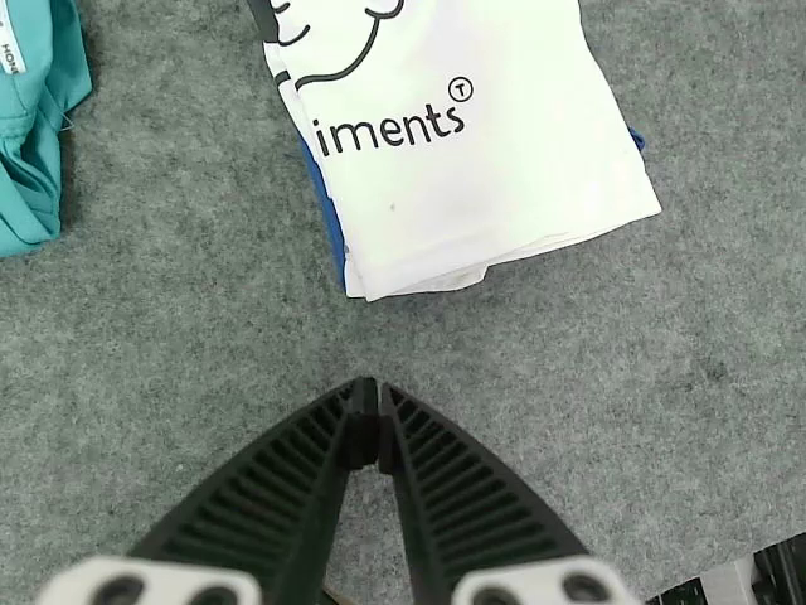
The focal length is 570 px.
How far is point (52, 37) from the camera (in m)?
0.23
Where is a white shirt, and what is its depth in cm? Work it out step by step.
Pixel: (466, 138)
Edges: (308, 160), (597, 64)
Apparent span = sqrt((597 - 308)^2 + (160 - 64)^2) = 305 px
Real span: about 14.3 cm
Distance from the camera = focal length * real span / apparent span = 570 * 14.3 / 305 = 26.7 cm
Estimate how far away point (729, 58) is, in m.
0.33
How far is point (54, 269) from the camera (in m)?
0.25
